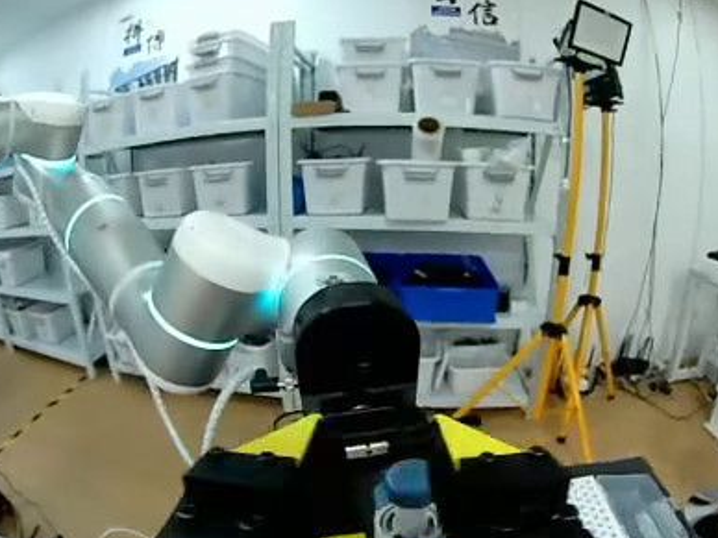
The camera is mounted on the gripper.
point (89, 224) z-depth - 0.36m.
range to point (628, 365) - 1.98m.
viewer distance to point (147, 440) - 1.53m.
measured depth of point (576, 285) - 1.96m.
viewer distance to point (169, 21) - 1.92m.
